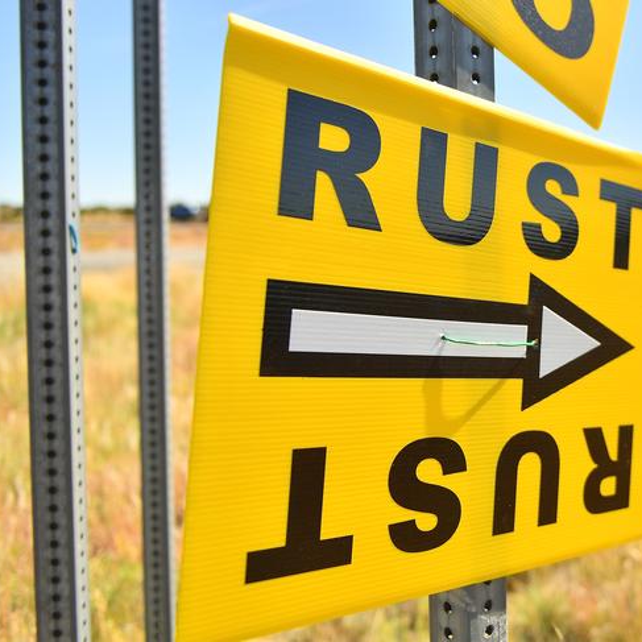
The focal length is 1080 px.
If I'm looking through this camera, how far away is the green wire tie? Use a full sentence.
The camera is separated from the green wire tie by 991 millimeters.
